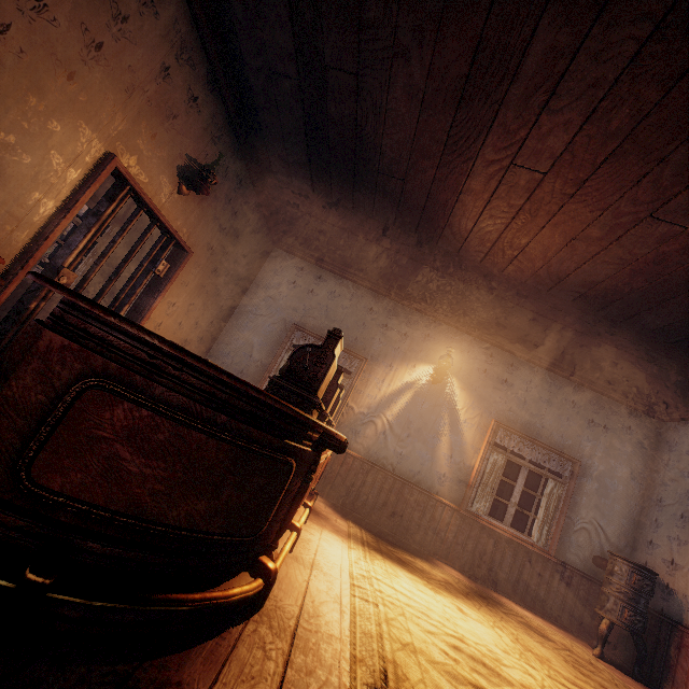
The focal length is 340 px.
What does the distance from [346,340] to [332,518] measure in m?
3.06

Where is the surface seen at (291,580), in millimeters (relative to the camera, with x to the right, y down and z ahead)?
(-355, 1573, 2293)

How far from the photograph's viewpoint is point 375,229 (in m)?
5.26

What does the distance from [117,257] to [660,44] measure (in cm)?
714

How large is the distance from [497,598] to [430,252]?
16.8 feet

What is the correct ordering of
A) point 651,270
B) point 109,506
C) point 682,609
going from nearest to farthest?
point 109,506, point 651,270, point 682,609

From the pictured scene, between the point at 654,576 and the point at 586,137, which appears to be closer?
the point at 586,137

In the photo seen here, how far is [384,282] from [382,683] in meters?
5.77

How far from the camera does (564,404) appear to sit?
617 cm

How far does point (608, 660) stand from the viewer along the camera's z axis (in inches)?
184

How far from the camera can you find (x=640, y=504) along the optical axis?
5.72m

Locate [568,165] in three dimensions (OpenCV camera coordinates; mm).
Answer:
(1988, -1587, 3051)

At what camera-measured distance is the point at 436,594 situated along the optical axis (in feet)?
11.5

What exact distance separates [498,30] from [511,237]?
2127 mm

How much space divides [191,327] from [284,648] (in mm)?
4794

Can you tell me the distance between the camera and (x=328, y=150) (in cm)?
423

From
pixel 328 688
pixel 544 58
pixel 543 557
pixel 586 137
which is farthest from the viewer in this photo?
pixel 543 557

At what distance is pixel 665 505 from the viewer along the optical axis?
5332 millimetres

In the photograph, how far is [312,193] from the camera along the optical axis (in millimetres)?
5164

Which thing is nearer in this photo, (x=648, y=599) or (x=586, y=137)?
(x=586, y=137)

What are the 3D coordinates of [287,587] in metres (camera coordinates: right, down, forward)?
(-0.36, 1.54, 2.19)

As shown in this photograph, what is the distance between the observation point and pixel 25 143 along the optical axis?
2494mm

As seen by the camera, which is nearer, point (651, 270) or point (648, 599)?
point (651, 270)
